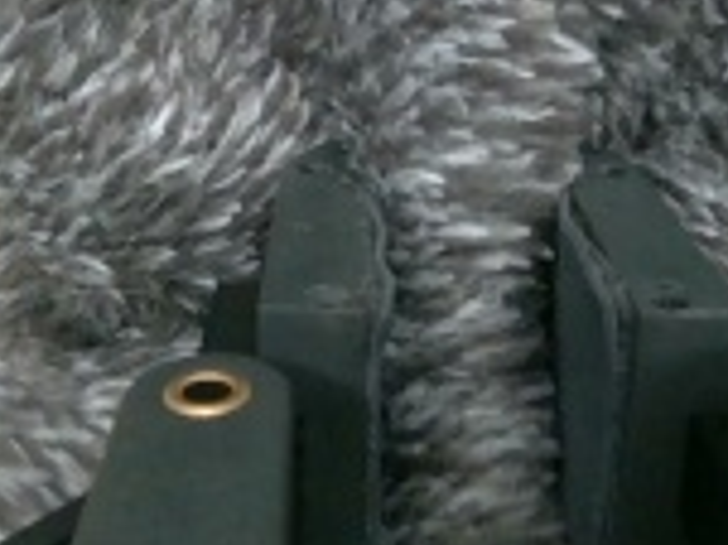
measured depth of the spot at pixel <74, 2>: 4 inches
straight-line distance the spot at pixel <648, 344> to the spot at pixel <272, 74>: 2 inches
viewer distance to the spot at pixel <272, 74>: 4 inches
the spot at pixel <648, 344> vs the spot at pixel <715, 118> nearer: the spot at pixel <648, 344>
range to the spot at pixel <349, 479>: 3 inches
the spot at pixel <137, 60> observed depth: 4 inches
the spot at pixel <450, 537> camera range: 4 inches
